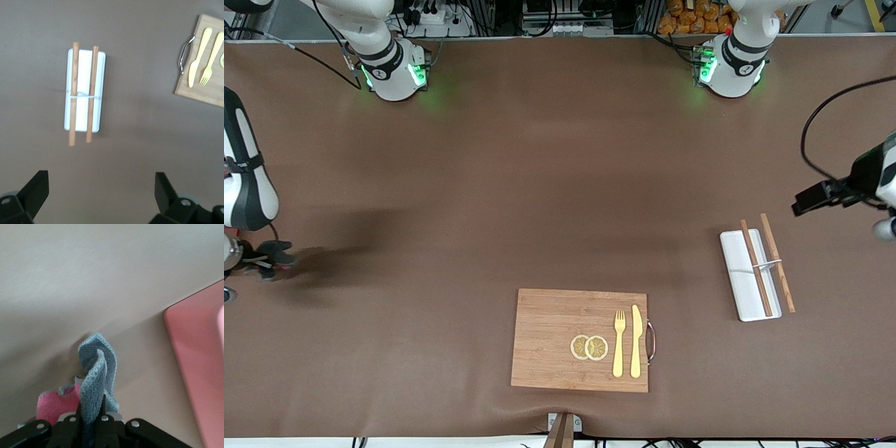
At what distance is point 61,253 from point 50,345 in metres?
0.110

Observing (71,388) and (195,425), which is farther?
(195,425)

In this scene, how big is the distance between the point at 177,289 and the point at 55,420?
0.234 meters

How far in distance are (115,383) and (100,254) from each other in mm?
174

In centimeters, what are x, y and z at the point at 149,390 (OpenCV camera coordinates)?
(5.8, 8.4, 28.3)

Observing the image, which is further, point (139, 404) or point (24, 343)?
point (139, 404)

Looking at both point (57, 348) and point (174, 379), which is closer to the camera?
point (57, 348)

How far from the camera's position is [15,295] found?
0.656 feet

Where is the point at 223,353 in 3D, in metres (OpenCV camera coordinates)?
(0.114, 0.018, 0.190)

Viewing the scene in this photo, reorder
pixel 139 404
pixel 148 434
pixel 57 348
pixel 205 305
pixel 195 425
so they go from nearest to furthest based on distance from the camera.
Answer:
pixel 148 434
pixel 205 305
pixel 57 348
pixel 139 404
pixel 195 425

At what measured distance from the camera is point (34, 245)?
0.652 feet

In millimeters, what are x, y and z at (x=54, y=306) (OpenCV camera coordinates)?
(-69, -35, 216)

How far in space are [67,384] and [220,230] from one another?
318mm

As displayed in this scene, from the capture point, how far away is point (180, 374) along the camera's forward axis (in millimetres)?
300

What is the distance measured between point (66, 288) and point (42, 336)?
6.5cm

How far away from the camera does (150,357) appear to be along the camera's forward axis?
10.80 inches

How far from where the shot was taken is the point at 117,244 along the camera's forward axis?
0.230 meters

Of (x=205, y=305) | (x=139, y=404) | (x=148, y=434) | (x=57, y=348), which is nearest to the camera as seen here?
(x=148, y=434)

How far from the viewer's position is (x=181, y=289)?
275 millimetres

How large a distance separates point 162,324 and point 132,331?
0.159 ft

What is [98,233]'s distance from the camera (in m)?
0.221

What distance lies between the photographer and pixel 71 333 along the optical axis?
22.8 cm

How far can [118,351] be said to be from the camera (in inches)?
10.03
